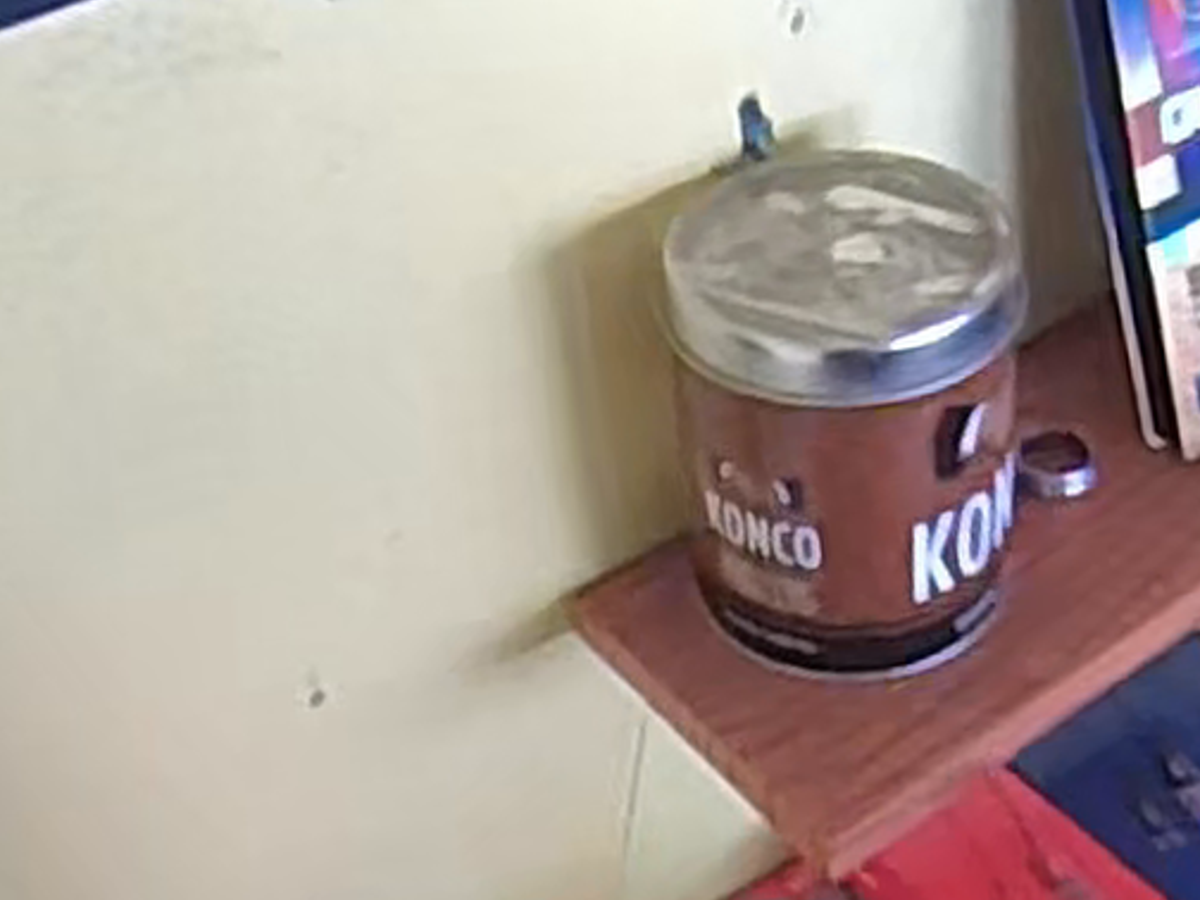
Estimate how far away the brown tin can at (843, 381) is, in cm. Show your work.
Edge pixels: (843, 148), (843, 677)
Physical size ≈ 11.8 cm
Apparent size = 677 - 148 = 529 px
Focal length ≈ 1850 px
Distance from the camera = focal length × physical size / apparent size = 1850 × 11.8 / 529 = 41.3 cm
